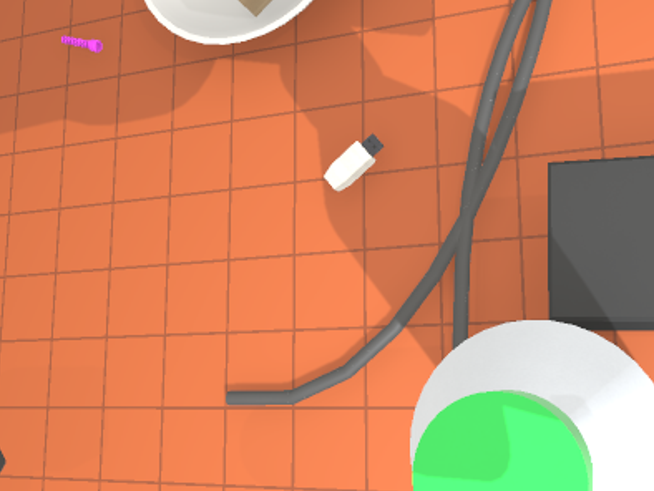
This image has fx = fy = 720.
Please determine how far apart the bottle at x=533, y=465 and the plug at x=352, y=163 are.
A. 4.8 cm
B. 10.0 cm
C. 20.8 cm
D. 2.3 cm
C
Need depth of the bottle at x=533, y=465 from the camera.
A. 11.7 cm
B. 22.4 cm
A
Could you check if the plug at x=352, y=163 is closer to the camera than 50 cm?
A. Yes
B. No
A
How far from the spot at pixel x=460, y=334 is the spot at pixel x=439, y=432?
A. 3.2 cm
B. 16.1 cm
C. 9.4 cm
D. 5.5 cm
B
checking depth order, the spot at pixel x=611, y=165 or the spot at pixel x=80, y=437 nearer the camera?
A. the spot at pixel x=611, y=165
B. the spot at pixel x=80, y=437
A
